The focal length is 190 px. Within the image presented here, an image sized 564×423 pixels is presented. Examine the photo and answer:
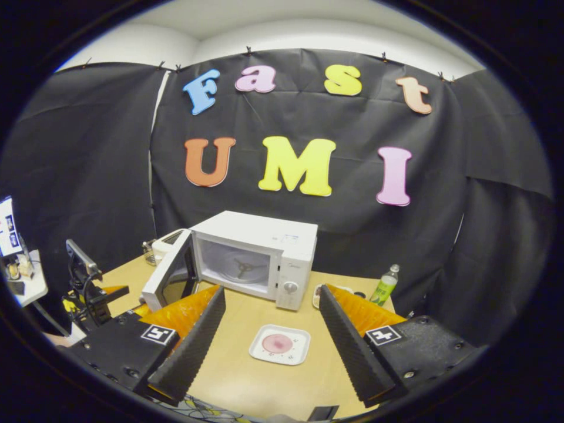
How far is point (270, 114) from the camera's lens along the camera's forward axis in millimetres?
847

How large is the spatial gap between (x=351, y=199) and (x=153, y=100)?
1.255m

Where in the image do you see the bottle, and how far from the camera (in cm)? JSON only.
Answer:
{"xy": [386, 283], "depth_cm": 56.7}

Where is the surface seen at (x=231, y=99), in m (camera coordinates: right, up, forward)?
(-0.242, 0.683, 0.845)

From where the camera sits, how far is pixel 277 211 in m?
0.962

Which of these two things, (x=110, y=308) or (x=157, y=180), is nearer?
(x=110, y=308)

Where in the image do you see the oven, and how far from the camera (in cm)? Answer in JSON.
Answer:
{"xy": [266, 246], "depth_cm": 55.6}

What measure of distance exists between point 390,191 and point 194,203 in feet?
3.212

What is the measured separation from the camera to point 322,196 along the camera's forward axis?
2.943 feet

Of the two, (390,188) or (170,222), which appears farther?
(170,222)

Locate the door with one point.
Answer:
(168, 277)

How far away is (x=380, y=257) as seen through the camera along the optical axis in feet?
2.891

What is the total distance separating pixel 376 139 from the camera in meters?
0.763

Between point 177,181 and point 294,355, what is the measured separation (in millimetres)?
1016

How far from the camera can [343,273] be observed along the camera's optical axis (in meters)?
0.951

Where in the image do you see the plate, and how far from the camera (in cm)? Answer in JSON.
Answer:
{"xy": [295, 352], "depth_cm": 39.2}

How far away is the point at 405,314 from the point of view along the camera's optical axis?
90.8 cm

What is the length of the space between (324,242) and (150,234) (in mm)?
943

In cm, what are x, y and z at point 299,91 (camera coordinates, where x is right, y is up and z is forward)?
(10.5, 66.5, 77.7)

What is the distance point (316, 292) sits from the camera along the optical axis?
692 millimetres
